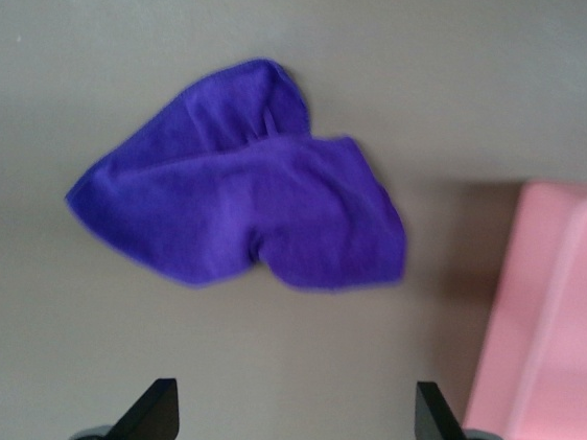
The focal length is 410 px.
what correction lines the end effector up with the purple cloth seen at (224, 185)? horizontal and vertical
(Unit: cm) Just the number. Positive means right and down. Answer: [-7.8, -8.7]
How far forward must the end effector still travel before its fingertips come level with the pink bin seen at (567, 378), in cm? Just the number. Answer: 24.6
State whether the pink bin seen at (567, 378) appears left or right of the gripper. Answer: right
